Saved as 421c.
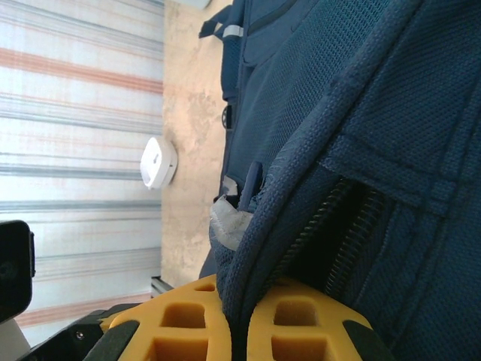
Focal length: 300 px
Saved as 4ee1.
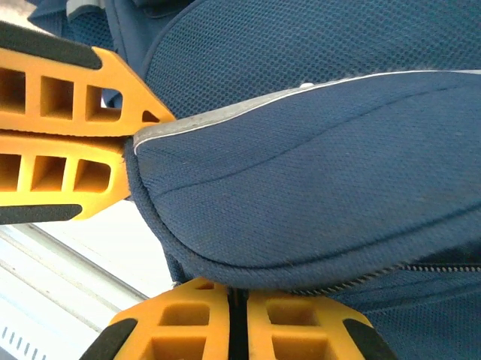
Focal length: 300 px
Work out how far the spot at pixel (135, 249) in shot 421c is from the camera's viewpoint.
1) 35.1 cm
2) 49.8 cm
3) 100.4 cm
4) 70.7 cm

4

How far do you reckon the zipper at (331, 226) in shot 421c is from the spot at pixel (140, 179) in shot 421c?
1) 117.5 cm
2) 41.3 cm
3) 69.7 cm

3

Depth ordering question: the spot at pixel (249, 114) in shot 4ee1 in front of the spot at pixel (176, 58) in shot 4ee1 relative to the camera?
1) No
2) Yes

2

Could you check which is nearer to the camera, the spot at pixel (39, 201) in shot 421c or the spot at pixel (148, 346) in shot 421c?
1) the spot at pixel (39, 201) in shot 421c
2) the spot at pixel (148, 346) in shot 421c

2

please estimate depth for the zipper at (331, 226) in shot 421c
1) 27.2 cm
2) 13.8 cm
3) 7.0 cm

3

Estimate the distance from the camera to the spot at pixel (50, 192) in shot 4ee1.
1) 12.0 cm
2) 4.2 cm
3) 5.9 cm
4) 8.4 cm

4

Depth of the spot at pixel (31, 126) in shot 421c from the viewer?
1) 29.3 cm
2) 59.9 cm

2

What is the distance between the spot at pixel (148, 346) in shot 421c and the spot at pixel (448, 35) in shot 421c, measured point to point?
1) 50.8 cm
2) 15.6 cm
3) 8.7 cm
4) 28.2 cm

3

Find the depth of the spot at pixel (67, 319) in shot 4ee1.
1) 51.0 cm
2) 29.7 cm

2

